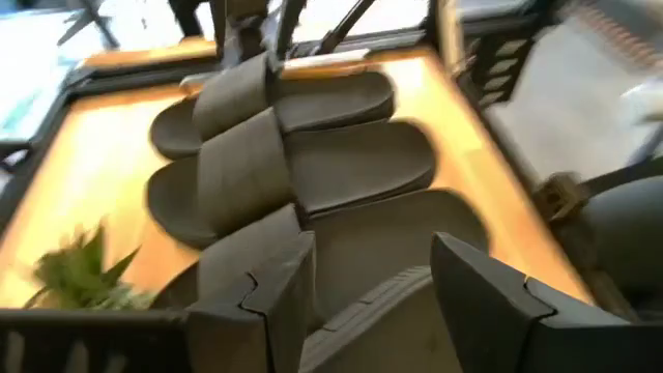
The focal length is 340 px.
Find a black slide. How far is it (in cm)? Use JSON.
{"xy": [321, 103], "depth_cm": 32.9}
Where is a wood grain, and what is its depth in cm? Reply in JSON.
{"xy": [102, 161], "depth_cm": 54.7}
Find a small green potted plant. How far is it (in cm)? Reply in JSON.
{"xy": [81, 286], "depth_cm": 31.3}
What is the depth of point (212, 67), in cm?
67.4
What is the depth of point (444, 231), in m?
0.23
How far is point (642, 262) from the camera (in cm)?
36.6
